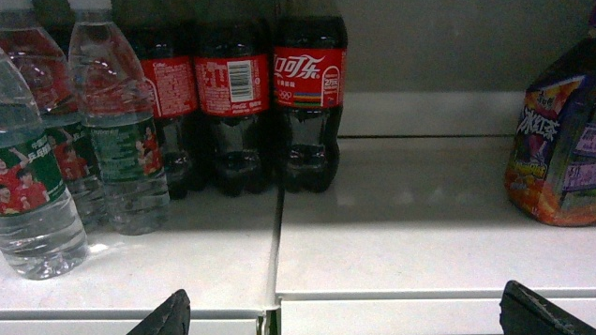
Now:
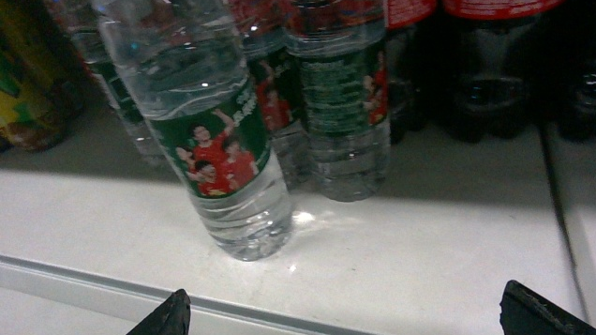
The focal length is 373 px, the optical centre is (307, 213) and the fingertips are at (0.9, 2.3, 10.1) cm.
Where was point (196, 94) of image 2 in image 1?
out of view
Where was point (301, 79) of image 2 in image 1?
[91, 142]
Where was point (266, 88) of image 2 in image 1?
[65, 148]
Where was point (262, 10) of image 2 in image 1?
[61, 98]
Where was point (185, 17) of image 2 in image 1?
out of view
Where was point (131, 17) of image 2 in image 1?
out of view
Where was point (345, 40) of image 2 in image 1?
[120, 117]
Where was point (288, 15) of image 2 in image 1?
[80, 101]
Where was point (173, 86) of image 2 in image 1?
out of view
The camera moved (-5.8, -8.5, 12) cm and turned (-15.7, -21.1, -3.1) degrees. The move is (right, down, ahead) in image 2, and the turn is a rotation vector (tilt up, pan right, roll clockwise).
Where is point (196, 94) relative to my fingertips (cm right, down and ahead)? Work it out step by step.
Same point in image 1: out of view, so can't triangulate
Estimated depth ≈ 17.2 cm
Right of the camera = (x - centre x) × depth / focal length = (196 - 307) × 17.2 / 373 = -5.1 cm
Down from the camera = (y - centre y) × depth / focal length = (94 - 213) × 17.2 / 373 = -5.5 cm
Offset = (right, down, depth) - fingertips = (-5.1, -5.5, 17.2) - (0.9, 2.3, 10.1) = (-6.0, -7.8, 7.1) cm
Between the fingers? no
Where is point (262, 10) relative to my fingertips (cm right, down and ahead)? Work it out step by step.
Same point in image 1: (61, 98)
Lens distortion: too large to triangulate
Estimated depth ≈ 22.2 cm
Right of the camera = (x - centre x) × depth / focal length = (262 - 307) × 22.2 / 373 = -2.7 cm
Down from the camera = (y - centre y) × depth / focal length = (10 - 213) × 22.2 / 373 = -12.1 cm
Offset = (right, down, depth) - fingertips = (-2.7, -12.1, 22.2) - (0.9, 2.3, 10.1) = (-3.6, -14.4, 12.1) cm
Between the fingers? no
